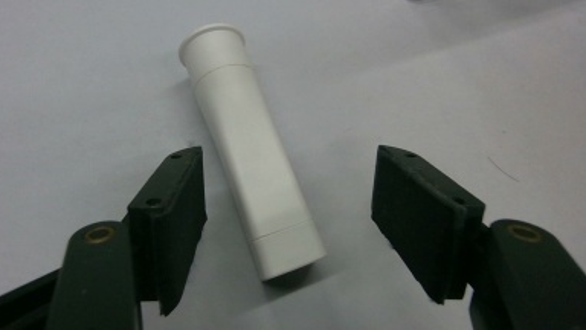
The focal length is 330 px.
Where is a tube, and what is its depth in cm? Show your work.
Position in the image: (251, 153)
Edges: (205, 27), (294, 269)
Apparent size = √((294 − 205)² + (269 − 27)²) = 258 px
True size ≈ 8.8 cm
Distance from the camera = focal length × true size / apparent size = 330 × 8.8 / 258 = 11.3 cm
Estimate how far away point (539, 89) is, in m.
0.154
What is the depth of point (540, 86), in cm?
15.4
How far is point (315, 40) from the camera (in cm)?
15.5
